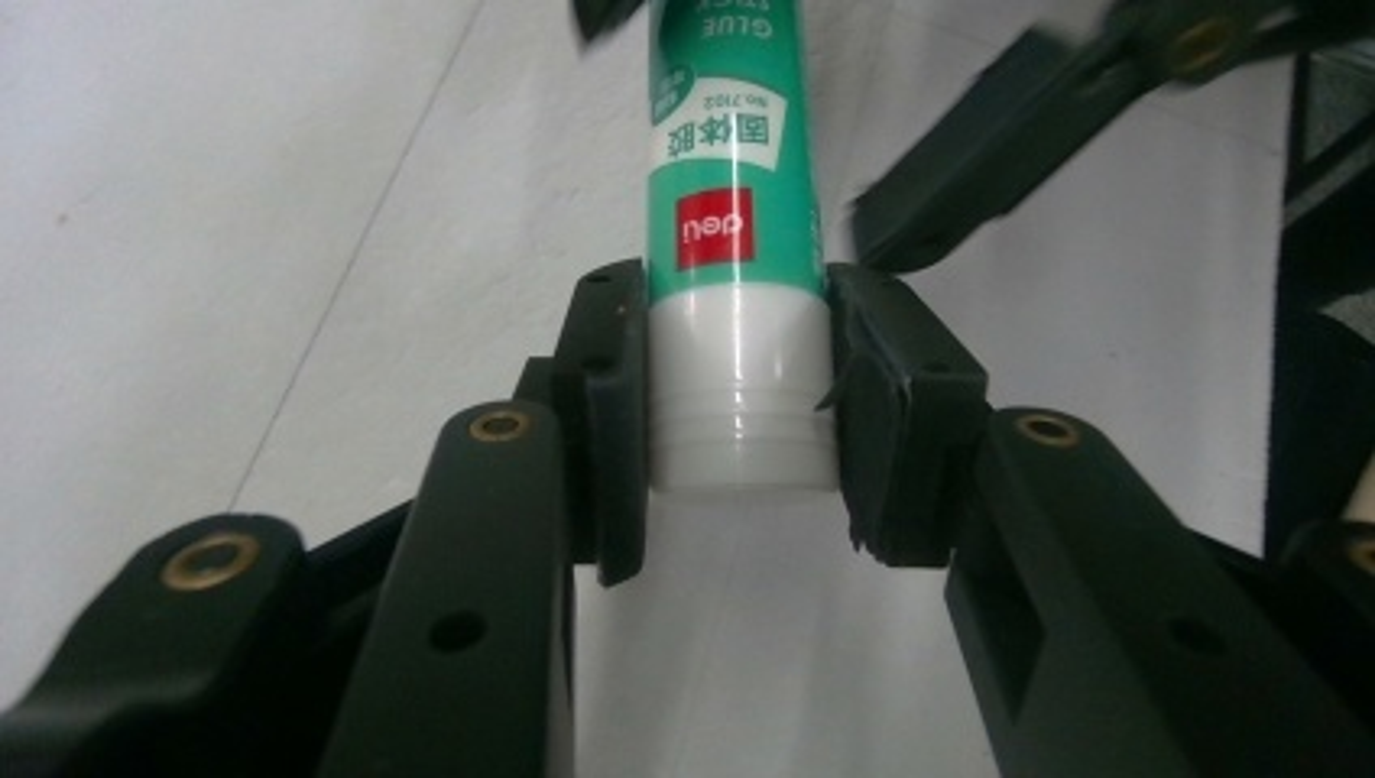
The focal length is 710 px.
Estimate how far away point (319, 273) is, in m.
0.141
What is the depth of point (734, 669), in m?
0.131
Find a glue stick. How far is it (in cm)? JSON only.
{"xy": [741, 436], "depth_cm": 7.7}
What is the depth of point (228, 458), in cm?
13.1
